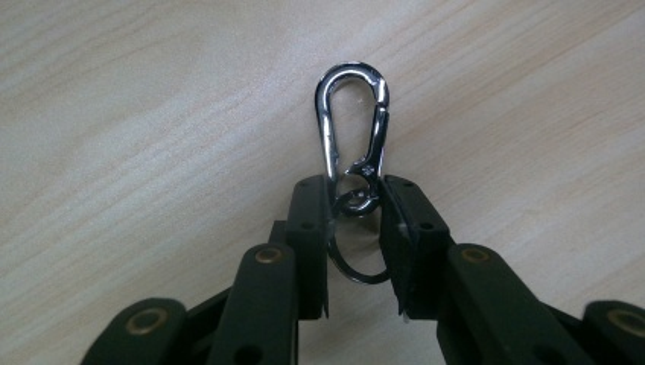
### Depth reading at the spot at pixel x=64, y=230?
10.2 centimeters

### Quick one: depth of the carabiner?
10.9 centimeters

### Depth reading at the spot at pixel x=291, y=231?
7.1 centimeters

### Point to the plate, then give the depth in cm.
not in view

